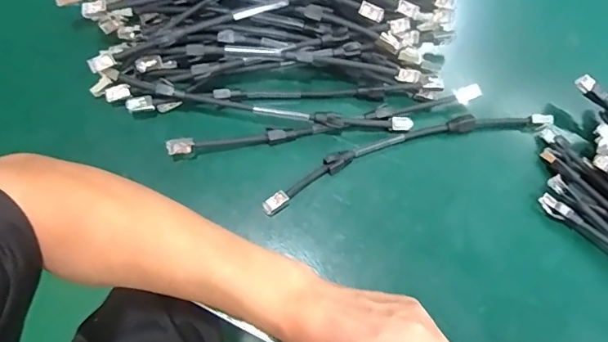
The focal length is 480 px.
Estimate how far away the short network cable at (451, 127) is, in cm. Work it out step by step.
Edge pixels: (262, 209), (552, 115)
Actual size ≈ 28.3 cm
Size in pixels = sqrt((552 - 262)^2 + (209 - 115)^2) = 305 px
Distance from the camera = focal length * actual size / size in pixels = 480 * 28.3 / 305 = 44.5 cm
